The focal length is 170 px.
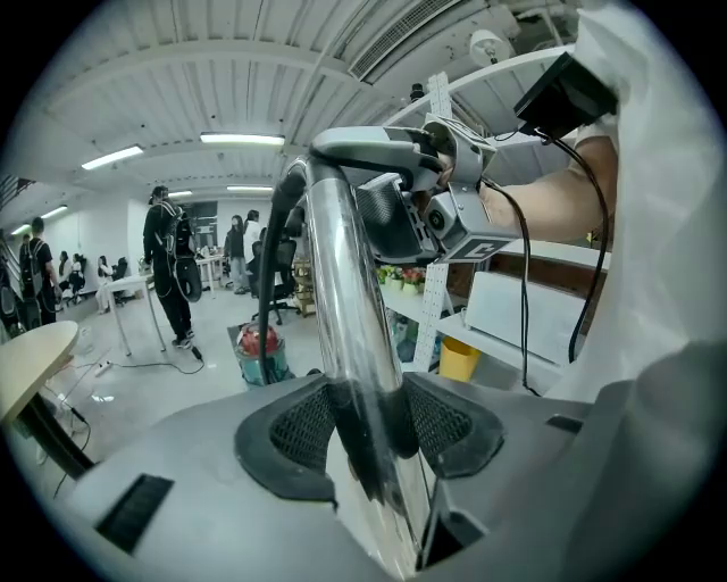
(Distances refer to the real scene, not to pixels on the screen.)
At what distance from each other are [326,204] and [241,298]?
11.731 feet

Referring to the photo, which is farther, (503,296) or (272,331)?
(272,331)

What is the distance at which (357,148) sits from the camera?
10.5 cm

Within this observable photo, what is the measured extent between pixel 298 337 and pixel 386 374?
1.862 meters

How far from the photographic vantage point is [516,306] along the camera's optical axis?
1.741 ft

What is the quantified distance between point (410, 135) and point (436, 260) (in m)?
0.121

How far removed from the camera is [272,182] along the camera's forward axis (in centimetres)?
404.5

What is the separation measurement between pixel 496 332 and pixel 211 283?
4086 mm

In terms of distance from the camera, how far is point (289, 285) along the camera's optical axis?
2009mm

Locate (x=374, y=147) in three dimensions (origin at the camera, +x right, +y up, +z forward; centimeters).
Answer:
(0.5, 10.6, 10.5)

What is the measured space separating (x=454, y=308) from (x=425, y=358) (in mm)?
400

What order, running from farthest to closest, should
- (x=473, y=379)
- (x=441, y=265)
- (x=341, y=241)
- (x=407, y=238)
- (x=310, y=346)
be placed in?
(x=310, y=346), (x=473, y=379), (x=441, y=265), (x=407, y=238), (x=341, y=241)

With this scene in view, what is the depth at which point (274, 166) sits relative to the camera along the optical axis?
3354 mm

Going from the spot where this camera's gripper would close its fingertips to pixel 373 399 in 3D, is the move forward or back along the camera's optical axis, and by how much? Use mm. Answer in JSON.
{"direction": "back", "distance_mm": 29}

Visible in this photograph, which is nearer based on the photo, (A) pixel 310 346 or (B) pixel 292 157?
(A) pixel 310 346

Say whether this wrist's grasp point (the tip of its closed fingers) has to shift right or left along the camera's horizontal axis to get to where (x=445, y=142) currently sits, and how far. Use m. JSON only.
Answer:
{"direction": "right", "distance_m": 0.064}

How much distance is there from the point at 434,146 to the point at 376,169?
6.6 cm

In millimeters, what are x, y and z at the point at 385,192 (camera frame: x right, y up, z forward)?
(19, 99, 159)

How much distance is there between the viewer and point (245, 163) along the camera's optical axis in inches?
114.32

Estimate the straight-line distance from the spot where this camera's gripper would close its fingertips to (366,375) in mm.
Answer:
28

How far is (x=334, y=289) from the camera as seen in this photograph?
0.305 ft

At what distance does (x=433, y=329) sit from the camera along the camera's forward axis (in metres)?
0.854

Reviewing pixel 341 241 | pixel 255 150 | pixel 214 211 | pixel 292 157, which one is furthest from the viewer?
pixel 214 211

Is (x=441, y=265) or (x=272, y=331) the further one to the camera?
(x=272, y=331)

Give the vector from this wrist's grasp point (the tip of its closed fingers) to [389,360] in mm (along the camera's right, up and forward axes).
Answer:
(4, 15, -20)

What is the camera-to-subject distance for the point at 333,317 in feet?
0.302

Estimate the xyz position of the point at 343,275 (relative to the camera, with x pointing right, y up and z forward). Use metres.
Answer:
(-0.013, 0.008, 0.094)
